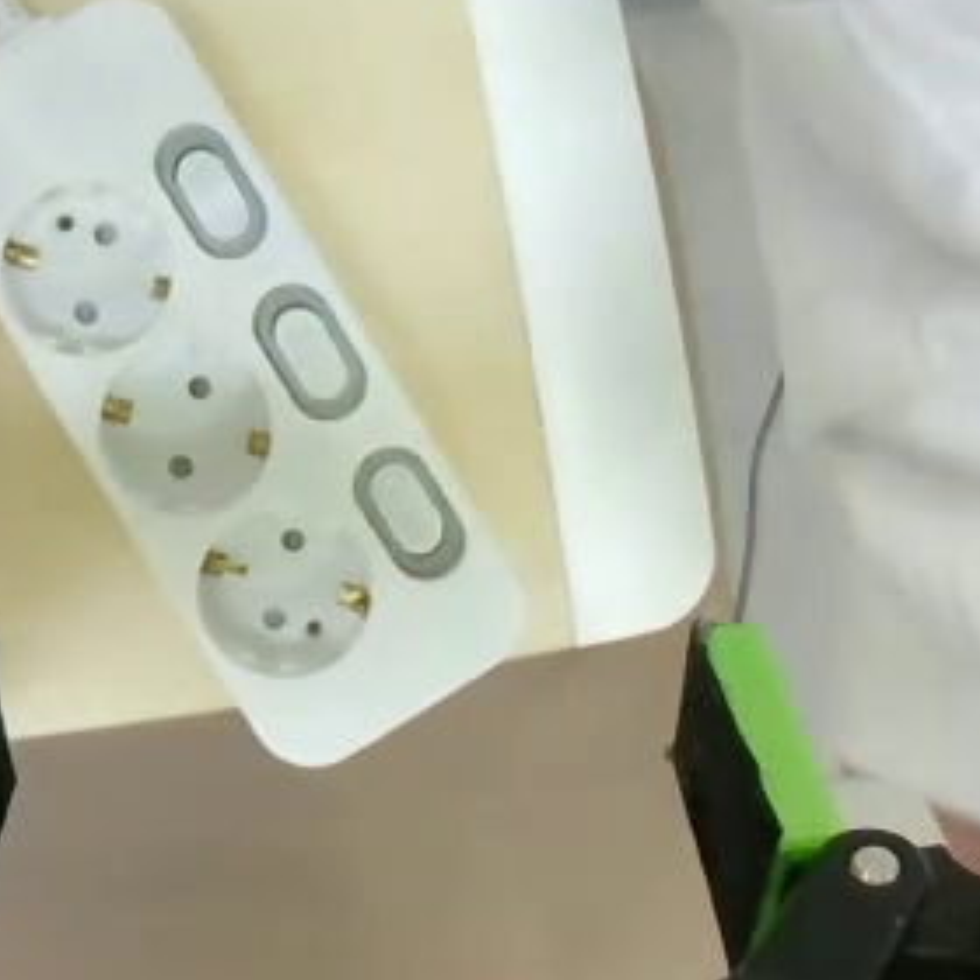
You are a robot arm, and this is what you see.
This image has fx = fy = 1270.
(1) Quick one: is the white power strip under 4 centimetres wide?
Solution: no
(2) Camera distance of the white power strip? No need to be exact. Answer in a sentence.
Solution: The scene depth at the white power strip is 28 centimetres.
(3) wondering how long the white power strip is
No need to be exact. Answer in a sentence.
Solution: At its longest, the white power strip measures roughly 18 centimetres.
